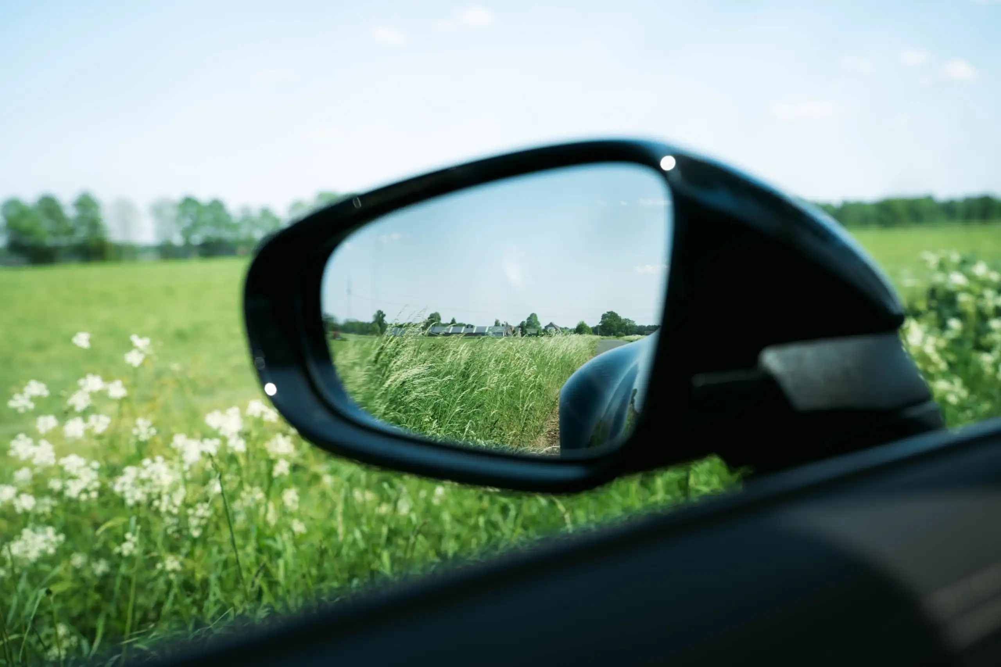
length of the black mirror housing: 232 mm
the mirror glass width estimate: 146 mm
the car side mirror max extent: 259 mm
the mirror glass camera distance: 557 mm
